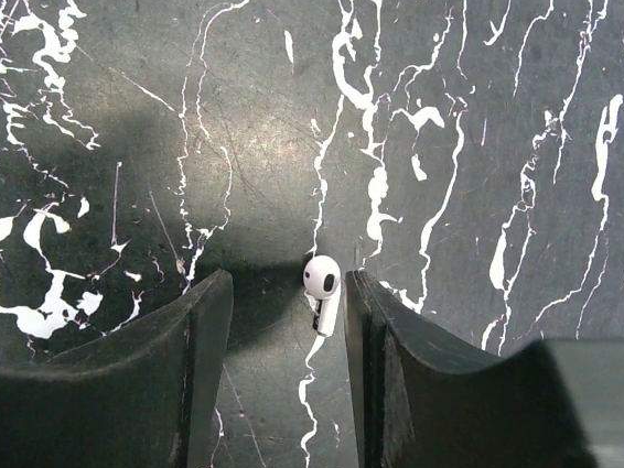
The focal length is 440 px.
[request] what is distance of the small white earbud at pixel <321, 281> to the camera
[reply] 160 mm
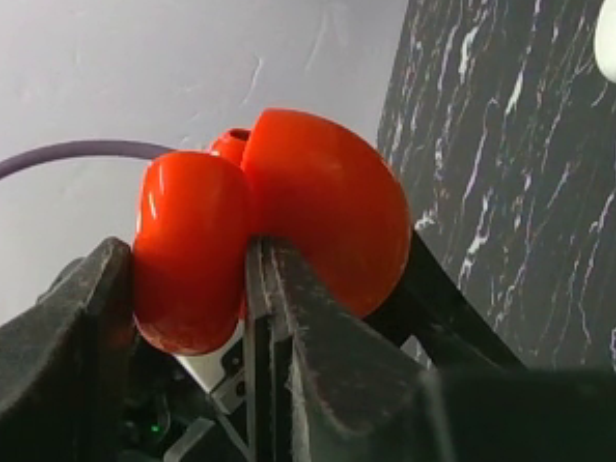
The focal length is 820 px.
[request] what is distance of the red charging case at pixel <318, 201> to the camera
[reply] 146 mm
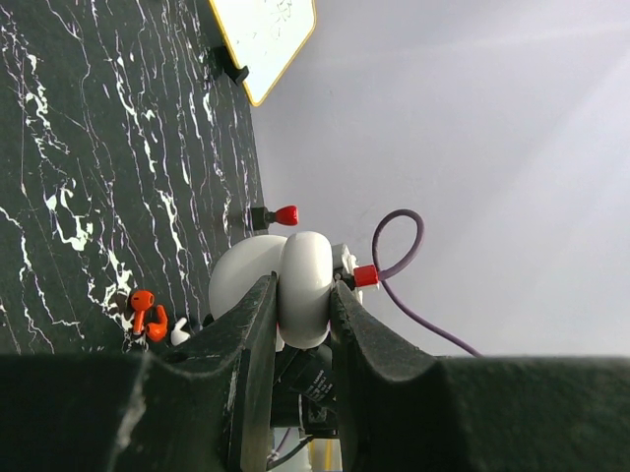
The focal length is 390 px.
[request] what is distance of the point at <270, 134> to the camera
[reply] 773 mm
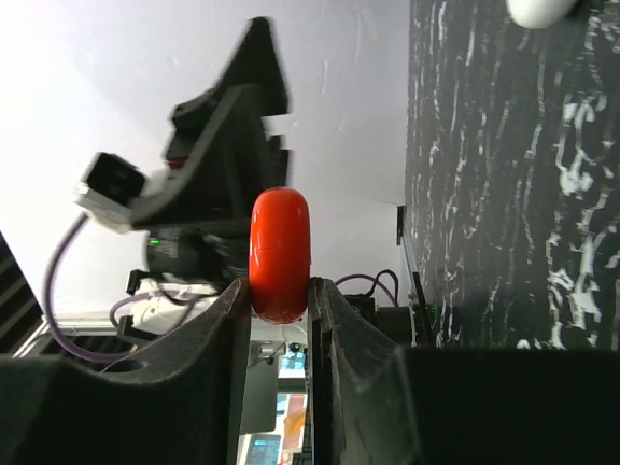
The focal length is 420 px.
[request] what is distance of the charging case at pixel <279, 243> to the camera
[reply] 133 mm
